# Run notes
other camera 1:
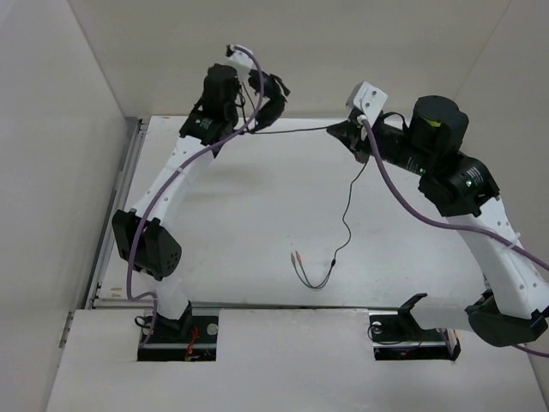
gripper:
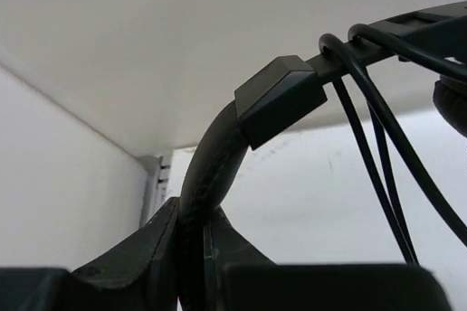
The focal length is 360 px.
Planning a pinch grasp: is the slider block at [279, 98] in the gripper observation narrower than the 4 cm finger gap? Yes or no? yes
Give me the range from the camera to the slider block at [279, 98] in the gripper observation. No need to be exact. 10 cm
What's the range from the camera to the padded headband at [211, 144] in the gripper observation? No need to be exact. 11 cm
